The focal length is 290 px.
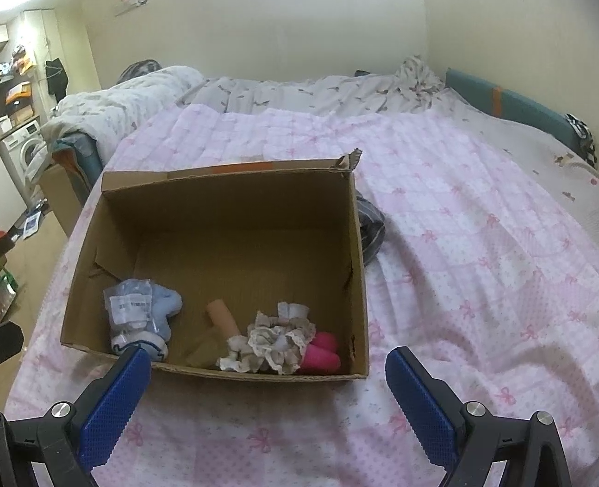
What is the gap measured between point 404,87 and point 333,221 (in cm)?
136.1

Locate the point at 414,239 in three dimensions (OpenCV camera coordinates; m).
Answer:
(0.166, -0.009, 0.388)

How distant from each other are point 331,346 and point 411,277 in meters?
0.153

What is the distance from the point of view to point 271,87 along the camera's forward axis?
1.109 meters

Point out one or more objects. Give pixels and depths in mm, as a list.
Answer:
- tan roll [221,316]: 293 mm
- pink quilt [481,271]: 330 mm
- dark garment [369,226]: 366 mm
- open cardboard box [226,207]: 315 mm
- plastic wrap [142,313]: 266 mm

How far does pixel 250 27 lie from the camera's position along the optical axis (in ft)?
4.311

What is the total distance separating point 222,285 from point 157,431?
0.182 metres

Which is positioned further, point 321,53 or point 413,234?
point 321,53

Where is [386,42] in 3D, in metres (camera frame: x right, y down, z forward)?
(0.568, -1.247, 1.381)

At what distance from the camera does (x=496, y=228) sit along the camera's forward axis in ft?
1.219

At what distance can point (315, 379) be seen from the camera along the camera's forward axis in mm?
184

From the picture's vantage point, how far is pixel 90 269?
0.822 feet

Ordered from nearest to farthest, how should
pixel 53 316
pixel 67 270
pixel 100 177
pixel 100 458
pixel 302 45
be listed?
pixel 100 458 < pixel 53 316 < pixel 67 270 < pixel 100 177 < pixel 302 45

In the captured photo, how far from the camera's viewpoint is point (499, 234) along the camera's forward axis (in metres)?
0.360

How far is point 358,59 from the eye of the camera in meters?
1.468

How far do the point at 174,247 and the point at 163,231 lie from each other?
0.099 feet

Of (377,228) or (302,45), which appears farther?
(302,45)

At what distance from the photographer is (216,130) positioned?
0.831 meters
